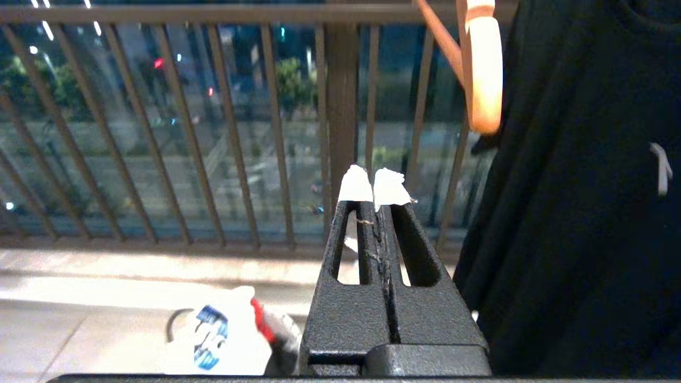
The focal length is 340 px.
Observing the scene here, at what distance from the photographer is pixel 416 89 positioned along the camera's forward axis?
85.6 cm

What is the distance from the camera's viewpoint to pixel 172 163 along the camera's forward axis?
1.069 metres

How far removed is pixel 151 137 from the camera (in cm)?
101.6

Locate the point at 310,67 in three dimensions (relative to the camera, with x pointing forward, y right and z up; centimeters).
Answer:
(85.0, -8.1, 30.9)

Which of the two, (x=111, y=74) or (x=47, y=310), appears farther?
(x=47, y=310)

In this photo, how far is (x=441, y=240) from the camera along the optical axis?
3.772ft

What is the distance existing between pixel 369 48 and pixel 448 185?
1.522 ft

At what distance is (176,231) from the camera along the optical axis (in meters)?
1.251

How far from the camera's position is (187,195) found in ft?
3.761

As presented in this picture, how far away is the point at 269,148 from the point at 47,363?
111.1 cm

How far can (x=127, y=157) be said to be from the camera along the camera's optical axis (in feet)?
3.515

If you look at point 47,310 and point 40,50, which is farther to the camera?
point 47,310

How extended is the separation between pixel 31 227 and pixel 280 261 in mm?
980

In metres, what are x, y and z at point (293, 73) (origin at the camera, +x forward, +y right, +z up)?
(0.859, -0.125, 0.298)

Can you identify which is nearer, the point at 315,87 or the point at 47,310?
the point at 315,87

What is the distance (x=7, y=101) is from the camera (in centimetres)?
97.9

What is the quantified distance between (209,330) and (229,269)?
36.4cm
